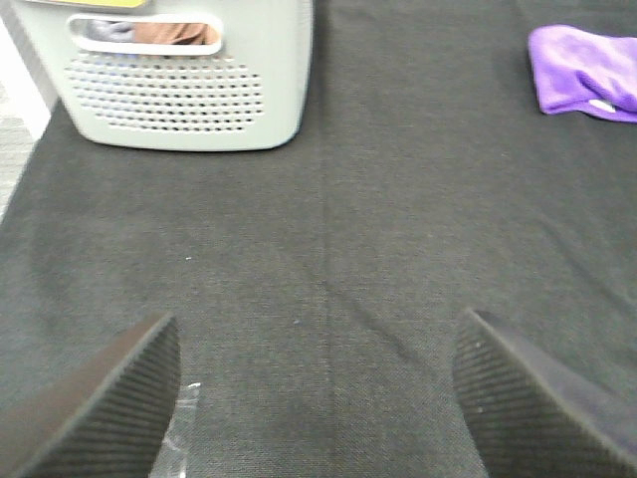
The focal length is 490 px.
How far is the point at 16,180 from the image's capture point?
51.4 centimetres

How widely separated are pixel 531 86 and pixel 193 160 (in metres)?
0.400

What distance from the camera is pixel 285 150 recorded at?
1.668 ft

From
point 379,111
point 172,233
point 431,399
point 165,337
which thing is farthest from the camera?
point 379,111

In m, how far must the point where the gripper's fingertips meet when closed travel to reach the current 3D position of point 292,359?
0.260

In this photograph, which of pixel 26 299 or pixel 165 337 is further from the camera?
pixel 26 299

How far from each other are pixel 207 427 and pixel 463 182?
0.318 meters

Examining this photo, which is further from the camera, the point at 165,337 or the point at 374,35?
the point at 374,35

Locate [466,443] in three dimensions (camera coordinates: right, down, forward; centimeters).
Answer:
(10.1, 15.3, 33.5)

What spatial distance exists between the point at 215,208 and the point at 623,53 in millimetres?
491

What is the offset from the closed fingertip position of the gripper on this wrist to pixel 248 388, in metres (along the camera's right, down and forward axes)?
(-0.049, 0.092, 0.234)

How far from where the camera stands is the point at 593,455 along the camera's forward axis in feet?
0.218

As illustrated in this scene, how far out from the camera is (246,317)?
1.279 feet

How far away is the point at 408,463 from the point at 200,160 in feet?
1.081

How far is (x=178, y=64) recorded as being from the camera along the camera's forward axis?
412mm

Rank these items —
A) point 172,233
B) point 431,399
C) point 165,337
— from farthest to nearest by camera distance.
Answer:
point 172,233
point 431,399
point 165,337

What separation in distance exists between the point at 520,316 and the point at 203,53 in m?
0.330

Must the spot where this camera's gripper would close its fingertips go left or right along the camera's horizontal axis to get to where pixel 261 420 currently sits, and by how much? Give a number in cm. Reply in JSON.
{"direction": "left", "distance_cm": 3.8}

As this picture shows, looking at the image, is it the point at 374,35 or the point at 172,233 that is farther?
the point at 374,35

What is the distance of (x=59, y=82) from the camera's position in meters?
0.431

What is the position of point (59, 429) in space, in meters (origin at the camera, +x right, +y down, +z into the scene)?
(-0.036, 0.030, 0.070)

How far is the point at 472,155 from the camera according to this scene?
0.510 meters

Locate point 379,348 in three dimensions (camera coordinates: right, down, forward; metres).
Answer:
(0.048, 0.100, 0.376)

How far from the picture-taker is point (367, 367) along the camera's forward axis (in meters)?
0.366

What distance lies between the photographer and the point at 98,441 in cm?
7.9

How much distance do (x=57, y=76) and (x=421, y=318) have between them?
368 mm

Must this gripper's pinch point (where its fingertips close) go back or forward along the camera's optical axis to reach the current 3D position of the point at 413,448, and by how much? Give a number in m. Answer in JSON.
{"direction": "forward", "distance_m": 0.211}
